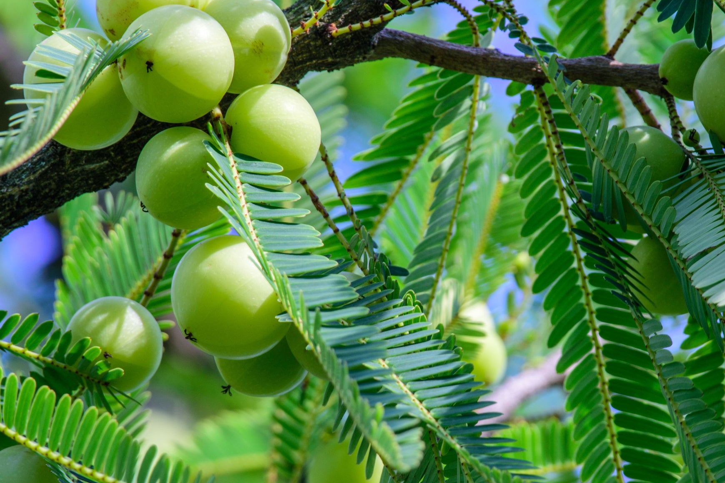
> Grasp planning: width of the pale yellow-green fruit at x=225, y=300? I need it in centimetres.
2.9 cm
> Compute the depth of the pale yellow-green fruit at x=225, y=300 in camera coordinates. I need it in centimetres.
27.4 cm
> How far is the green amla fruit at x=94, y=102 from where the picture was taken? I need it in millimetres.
279 mm
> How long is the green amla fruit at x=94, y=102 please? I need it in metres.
0.030 m
